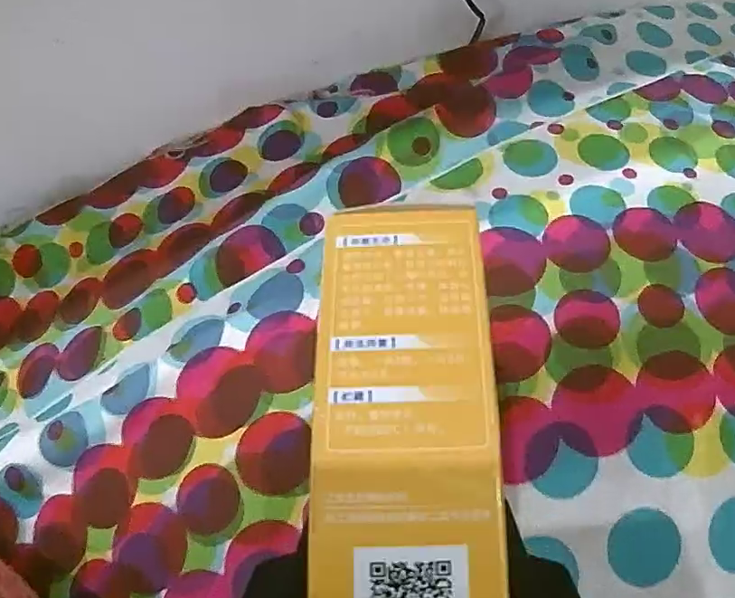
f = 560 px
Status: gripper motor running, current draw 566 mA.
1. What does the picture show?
A yellow box with printed text and a QR code is held by a dark gripper above a white cloth covered in colourful dots.
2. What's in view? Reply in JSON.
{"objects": ["yellow box", "dotted cloth", "dark gripper", "white wall", "black cord"]}
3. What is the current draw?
The current draw is 566 mA.
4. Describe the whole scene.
A yellow box with white bands, faint printed text and a QR code stands out in front of a white cloth patterned with overlapping dots in red, pink, green, teal and yellow. Dark gripper parts show on both sides of the box's lower end. Behind the cloth is a plain pale wall, with a bit of black cord near the top.
5. What's the depth of point (19, 338) in this frame in inches?
9.7
6. Which has the larger distance to the camera, the long yellow box at pixel (406, 426) or the dotted tablecloth at pixel (734, 554)?
dotted tablecloth
